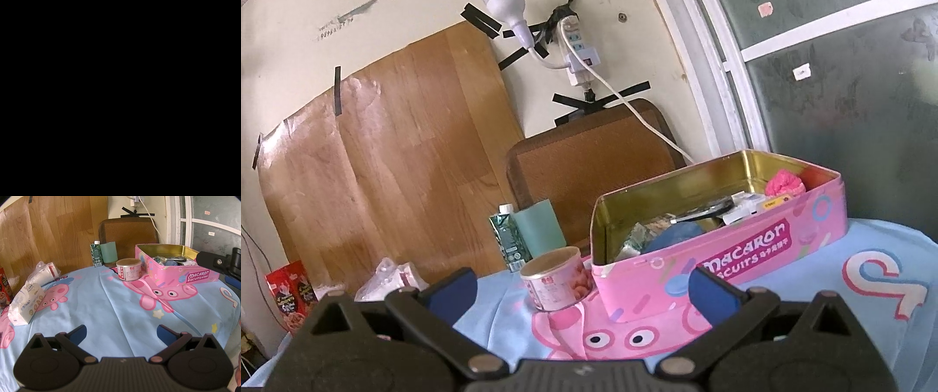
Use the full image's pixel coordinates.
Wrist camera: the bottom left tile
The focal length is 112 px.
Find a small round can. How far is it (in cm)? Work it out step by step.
Position in the image: (129, 270)
Edges: (117, 269), (141, 269)
Size in pixels = 141 - 117 = 24 px
Actual size ≈ 7.6 cm
Distance from the camera = focal length · actual size / size in pixels = 112 · 7.6 / 24 = 35.5 cm
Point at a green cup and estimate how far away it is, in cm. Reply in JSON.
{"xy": [108, 252], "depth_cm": 50.6}
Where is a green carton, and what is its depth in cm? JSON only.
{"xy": [96, 255], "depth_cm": 49.9}
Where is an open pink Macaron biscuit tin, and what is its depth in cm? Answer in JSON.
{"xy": [177, 277], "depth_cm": 29.5}
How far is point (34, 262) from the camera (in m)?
0.435
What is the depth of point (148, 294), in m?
0.292
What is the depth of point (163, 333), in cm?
11.4
